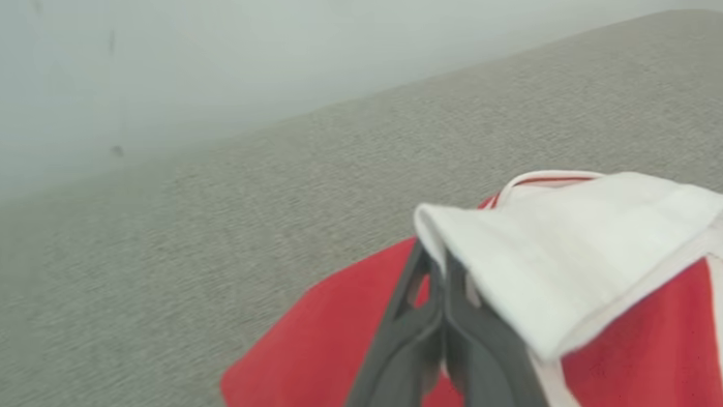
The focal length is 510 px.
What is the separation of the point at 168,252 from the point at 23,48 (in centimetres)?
20.9

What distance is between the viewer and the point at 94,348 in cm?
21.4

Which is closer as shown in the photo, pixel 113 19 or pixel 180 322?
pixel 180 322

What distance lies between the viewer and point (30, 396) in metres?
0.200

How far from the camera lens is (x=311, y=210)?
0.870ft

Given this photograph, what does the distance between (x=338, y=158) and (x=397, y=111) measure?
0.063 meters

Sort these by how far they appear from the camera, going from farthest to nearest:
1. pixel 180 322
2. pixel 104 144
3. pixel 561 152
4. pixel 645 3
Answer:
pixel 645 3 → pixel 104 144 → pixel 561 152 → pixel 180 322

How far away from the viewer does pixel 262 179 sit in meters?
0.291

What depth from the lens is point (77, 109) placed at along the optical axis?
0.396m

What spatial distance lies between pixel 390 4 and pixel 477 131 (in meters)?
0.197

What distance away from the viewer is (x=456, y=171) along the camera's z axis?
0.282m

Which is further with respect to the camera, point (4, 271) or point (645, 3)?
point (645, 3)

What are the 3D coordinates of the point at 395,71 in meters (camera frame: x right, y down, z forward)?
(0.033, -0.130, 0.496)

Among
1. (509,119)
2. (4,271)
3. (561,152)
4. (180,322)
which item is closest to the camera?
(180,322)

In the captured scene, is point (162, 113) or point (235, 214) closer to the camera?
point (235, 214)

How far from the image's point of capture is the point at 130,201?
28.5cm

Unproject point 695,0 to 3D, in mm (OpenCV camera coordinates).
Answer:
(466, -286, 638)

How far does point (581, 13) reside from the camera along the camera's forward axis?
56.0 centimetres

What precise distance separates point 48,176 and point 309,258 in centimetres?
28.4

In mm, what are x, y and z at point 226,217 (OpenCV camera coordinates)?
(-67, 7, 267)

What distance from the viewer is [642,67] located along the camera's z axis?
367 millimetres

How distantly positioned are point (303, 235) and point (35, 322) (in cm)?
11.4

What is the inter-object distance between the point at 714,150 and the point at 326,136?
0.240m
